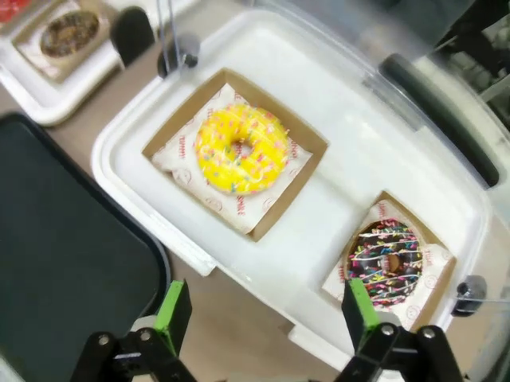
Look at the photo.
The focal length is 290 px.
Which side of the chocolate donut at column 385, row 258, left or right as the camera sees it, would you poke so that it slides closer to the yellow donut at column 240, row 175? Answer in JSON.
Answer: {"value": "right"}
If the yellow donut at column 240, row 175 were stacked directly on top of the chocolate donut at column 385, row 258, which way would the yellow donut at column 240, row 175 have to shift sideways in the image: right or left? Answer in JSON.
Answer: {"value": "right"}
